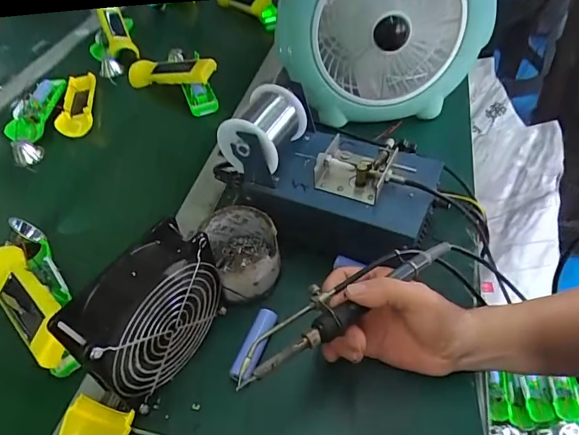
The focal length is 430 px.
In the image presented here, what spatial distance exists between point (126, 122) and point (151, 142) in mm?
54

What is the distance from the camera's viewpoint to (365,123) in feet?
1.986

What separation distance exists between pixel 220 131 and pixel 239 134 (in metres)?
0.021

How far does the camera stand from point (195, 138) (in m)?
0.735

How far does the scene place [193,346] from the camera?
1.249 feet

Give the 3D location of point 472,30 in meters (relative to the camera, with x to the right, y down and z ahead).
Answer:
(0.234, -0.238, 0.556)

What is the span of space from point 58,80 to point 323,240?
574 millimetres

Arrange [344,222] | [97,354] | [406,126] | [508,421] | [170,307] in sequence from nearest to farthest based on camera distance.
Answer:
[97,354] → [170,307] → [344,222] → [406,126] → [508,421]

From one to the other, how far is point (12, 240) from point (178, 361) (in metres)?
0.281

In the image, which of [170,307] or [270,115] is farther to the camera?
[270,115]

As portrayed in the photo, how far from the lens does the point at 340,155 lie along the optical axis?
1.458 feet

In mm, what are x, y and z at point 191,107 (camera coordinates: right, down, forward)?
(-148, -165, 656)

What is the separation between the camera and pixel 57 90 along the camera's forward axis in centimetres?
71.5

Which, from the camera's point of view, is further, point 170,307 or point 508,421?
point 508,421

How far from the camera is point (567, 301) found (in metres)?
0.359

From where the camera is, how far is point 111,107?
765mm

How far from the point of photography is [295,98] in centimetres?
42.4

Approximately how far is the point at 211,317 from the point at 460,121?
1.641 ft

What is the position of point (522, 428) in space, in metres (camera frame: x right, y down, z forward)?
(0.491, 0.444, 0.916)

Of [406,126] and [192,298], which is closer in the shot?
[192,298]

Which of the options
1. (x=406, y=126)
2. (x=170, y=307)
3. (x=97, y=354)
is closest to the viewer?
(x=97, y=354)

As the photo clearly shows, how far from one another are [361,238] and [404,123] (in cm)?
27.6

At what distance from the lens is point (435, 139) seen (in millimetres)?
671
